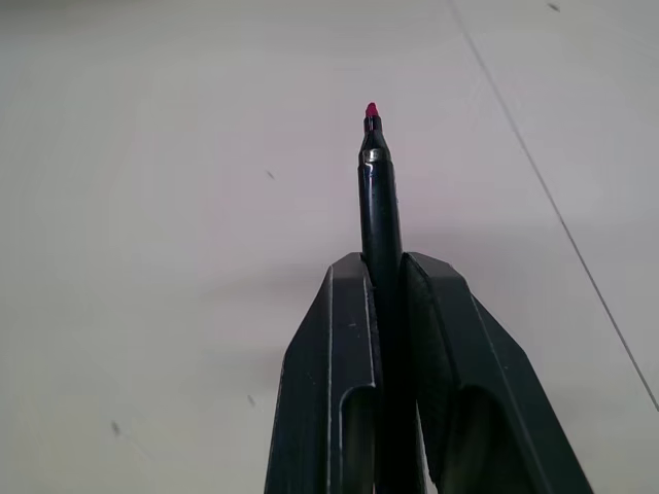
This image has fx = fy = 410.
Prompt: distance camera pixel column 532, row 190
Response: 224 millimeters.

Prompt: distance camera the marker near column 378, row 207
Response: 94 millimeters.

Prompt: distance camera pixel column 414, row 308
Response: 79 millimeters.

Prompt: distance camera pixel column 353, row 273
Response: 81 millimeters.

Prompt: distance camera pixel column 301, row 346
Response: 67 millimeters.

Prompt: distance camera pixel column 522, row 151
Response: 238 millimeters.

